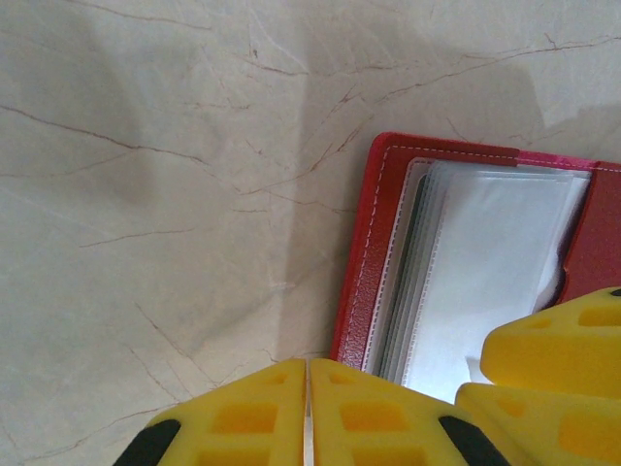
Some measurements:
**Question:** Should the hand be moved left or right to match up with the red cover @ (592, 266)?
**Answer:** right

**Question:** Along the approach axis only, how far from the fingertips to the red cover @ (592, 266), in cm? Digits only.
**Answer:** 6.4

